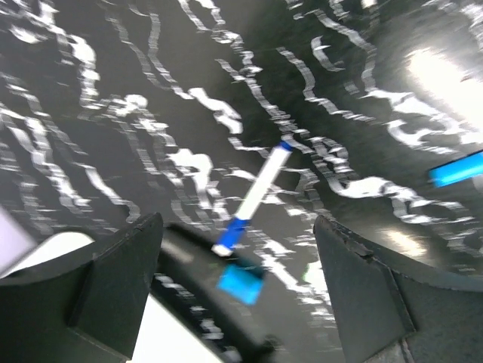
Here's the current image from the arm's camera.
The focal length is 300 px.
- Sideways adjustment for the blue-capped white marker seen at (281,153)?
- 0.031 metres right
- How far ahead of the fingertips, along the gripper's axis, is the blue-capped white marker seen at (281,153)?
- About 0.083 metres
- How far apart are the jaw tips and the small blue-capped marker seen at (466,168)?
- About 0.149 metres
